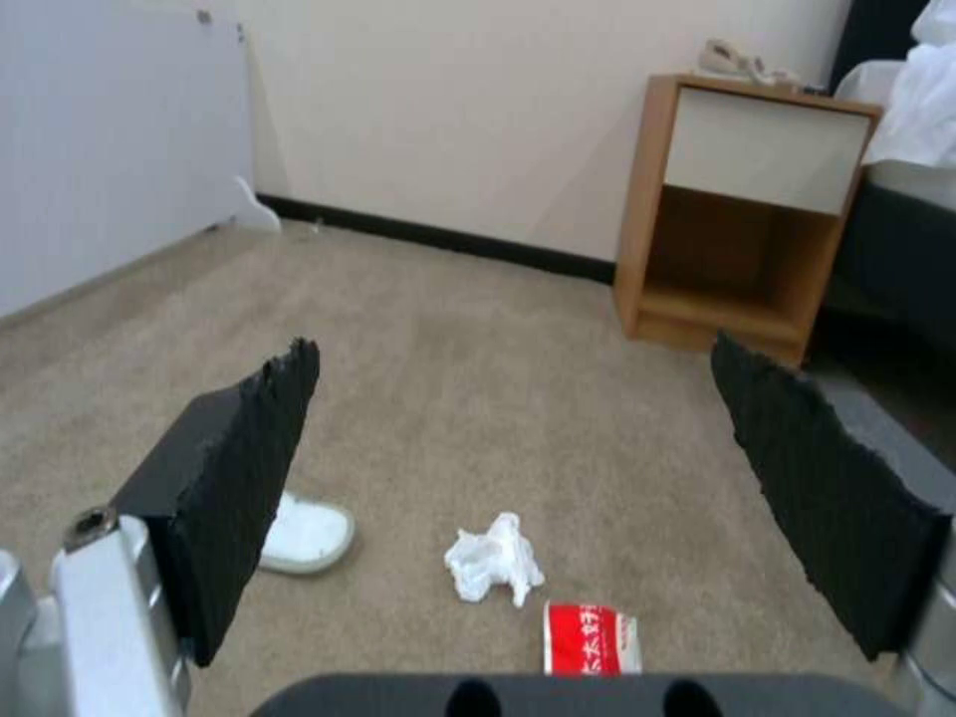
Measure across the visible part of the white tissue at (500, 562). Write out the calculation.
Actual span: about 9.7 cm
Edge pixels: (455, 582), (532, 550)
Span in pixels = sqrt((532 - 455)^2 + (582 - 550)^2) = 83 px
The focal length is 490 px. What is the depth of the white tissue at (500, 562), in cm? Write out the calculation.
Depth = focal length * actual span / span in pixels = 490 * 9.7 / 83 = 57.3 cm
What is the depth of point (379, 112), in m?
1.38
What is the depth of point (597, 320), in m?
1.22
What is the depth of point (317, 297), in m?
1.12
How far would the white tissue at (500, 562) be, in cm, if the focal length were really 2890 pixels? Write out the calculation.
Depth = focal length * actual span / span in pixels = 2890 * 9.7 / 83 = 337.7 cm
